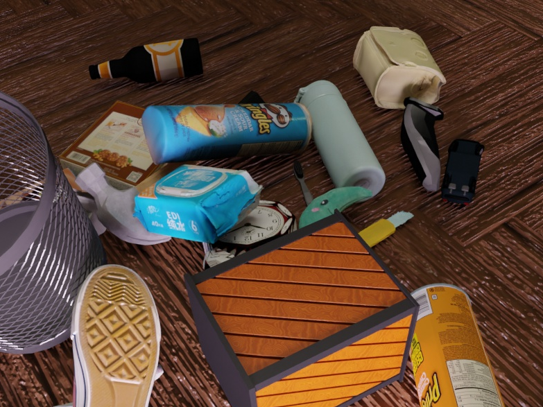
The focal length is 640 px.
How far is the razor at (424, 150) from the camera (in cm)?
87.1
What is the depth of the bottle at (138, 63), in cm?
103.6
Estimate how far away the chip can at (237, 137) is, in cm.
83.8
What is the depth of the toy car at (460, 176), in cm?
84.5
